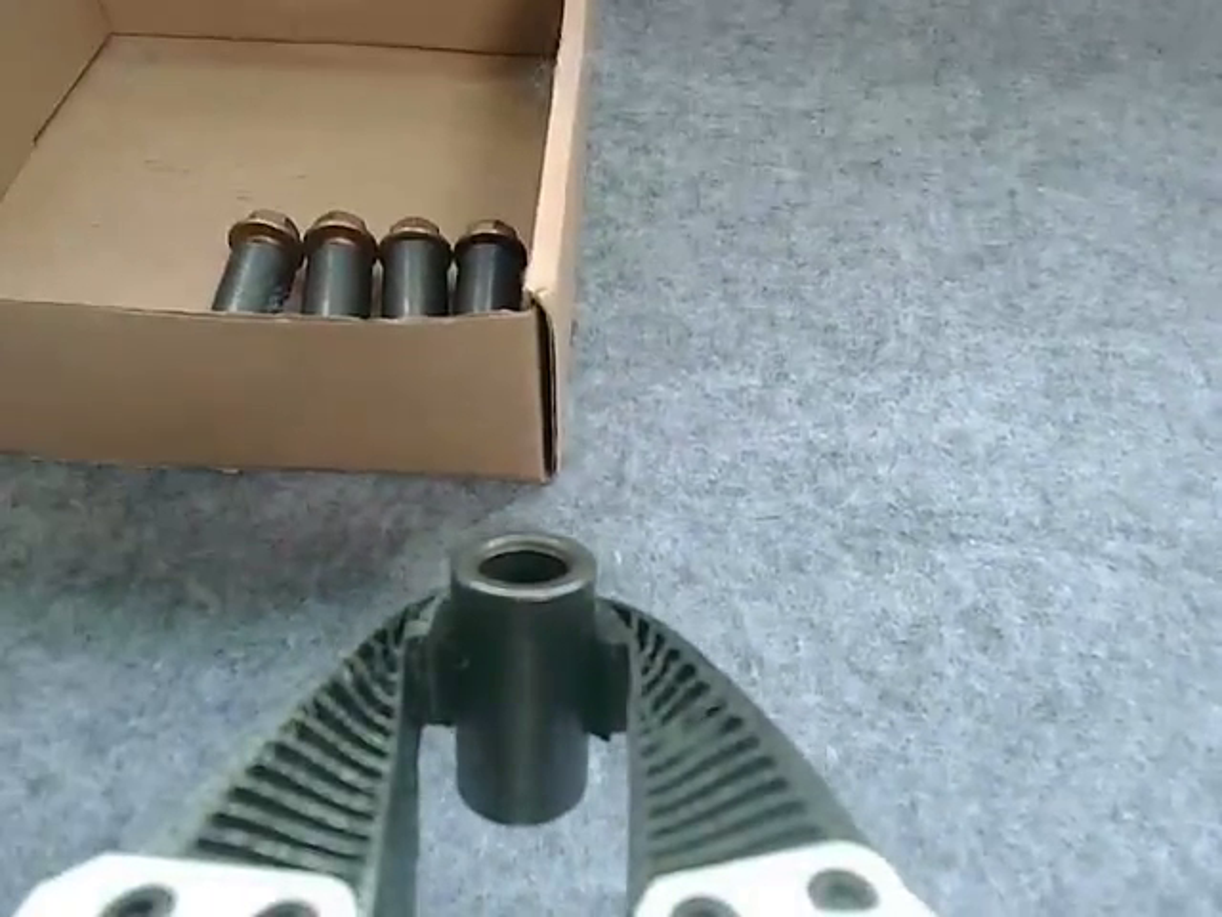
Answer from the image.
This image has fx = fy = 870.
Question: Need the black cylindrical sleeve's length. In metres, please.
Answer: 0.038

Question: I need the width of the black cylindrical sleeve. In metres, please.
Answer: 0.017

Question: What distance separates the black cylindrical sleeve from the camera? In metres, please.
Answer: 0.111

